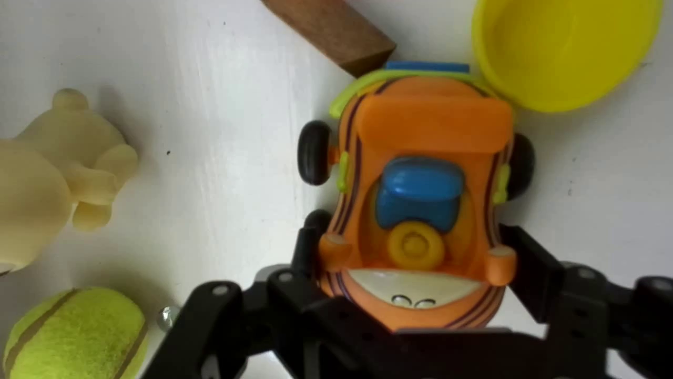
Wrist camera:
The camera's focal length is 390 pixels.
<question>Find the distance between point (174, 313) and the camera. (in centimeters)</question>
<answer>~23.0 cm</answer>
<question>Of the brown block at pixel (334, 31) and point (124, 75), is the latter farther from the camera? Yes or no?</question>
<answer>yes</answer>
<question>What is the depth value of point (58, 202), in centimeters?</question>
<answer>~14.4 cm</answer>
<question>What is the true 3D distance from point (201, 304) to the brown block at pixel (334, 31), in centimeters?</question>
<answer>~10.6 cm</answer>
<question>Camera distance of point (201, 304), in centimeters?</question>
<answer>~10.5 cm</answer>
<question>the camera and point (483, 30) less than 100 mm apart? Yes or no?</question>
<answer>no</answer>
